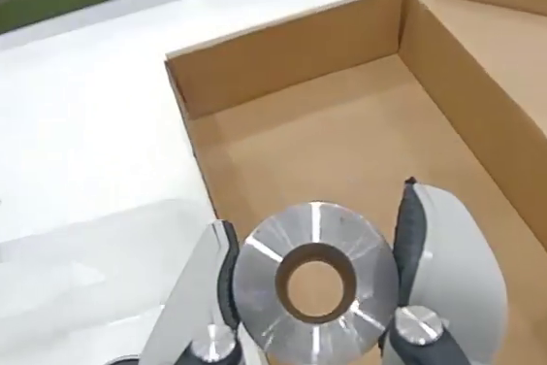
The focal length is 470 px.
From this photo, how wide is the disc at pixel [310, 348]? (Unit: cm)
I'd estimate 4.0 centimetres.
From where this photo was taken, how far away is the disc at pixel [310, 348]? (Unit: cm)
The depth is 10.8 centimetres.
